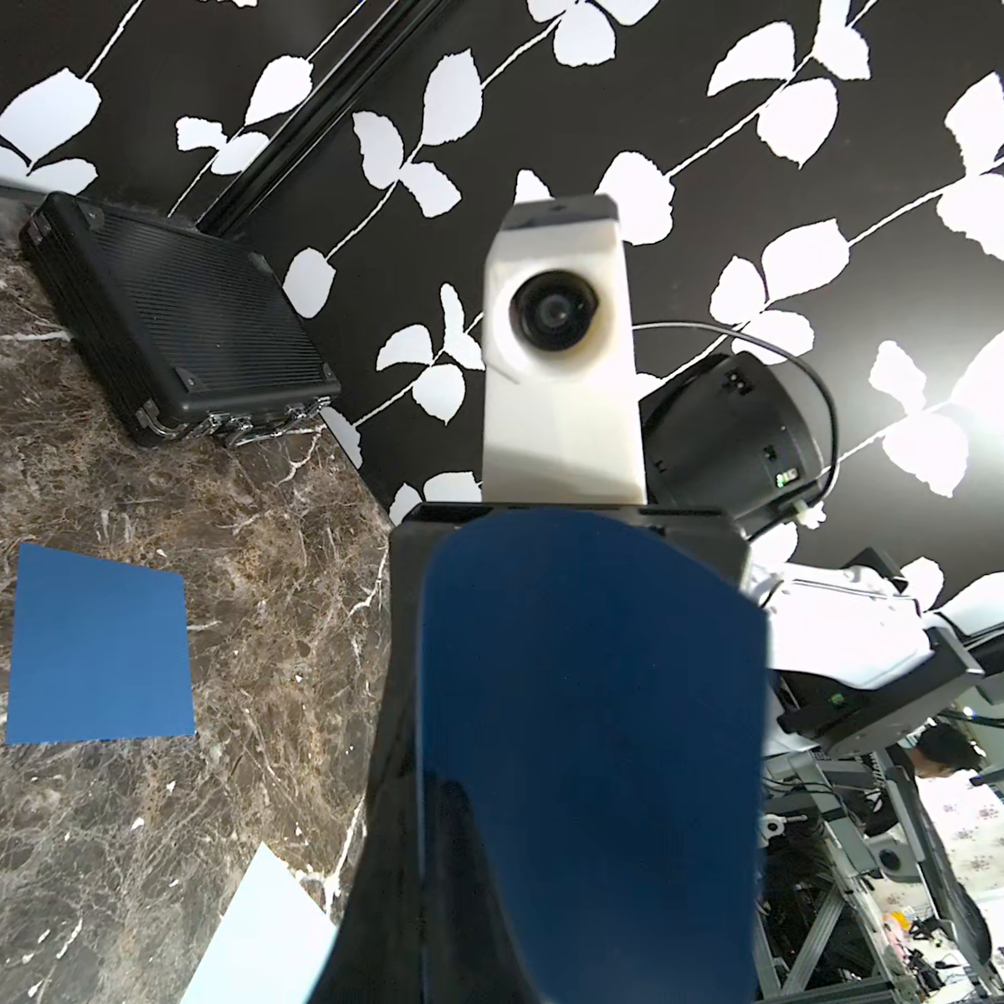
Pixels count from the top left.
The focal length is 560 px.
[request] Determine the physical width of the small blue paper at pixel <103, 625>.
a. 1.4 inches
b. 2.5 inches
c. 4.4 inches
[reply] c
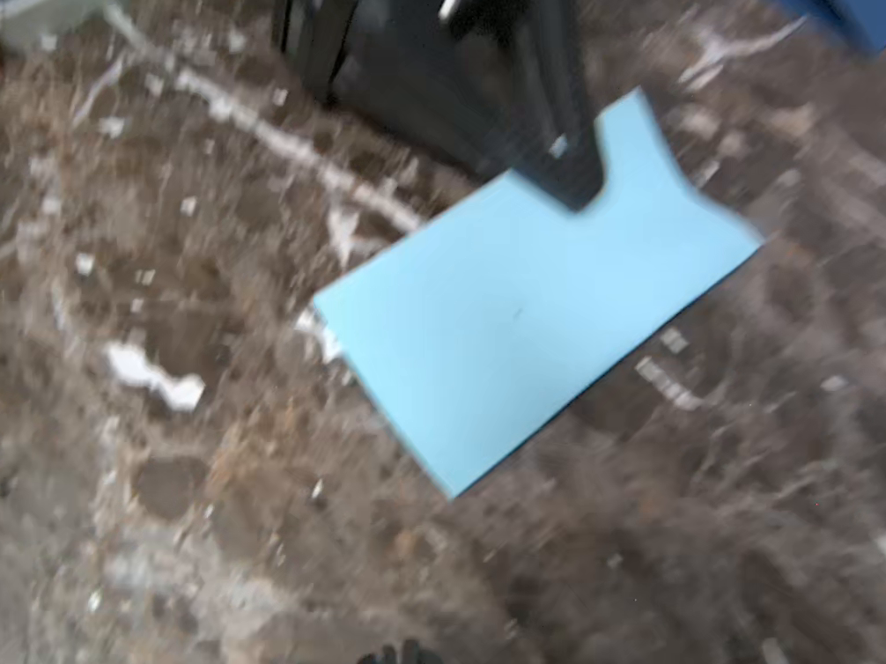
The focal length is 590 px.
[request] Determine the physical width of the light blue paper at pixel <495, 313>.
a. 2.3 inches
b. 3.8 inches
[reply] a
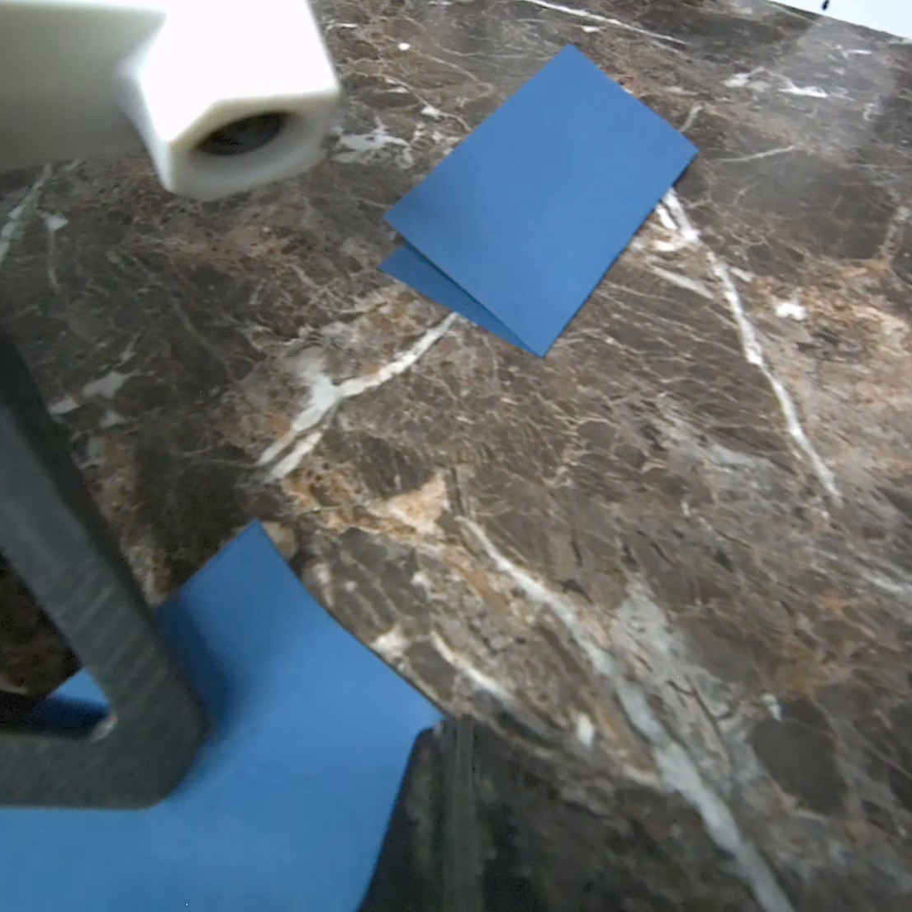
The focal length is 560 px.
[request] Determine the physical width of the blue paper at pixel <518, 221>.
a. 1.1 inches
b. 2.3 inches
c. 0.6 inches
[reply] b
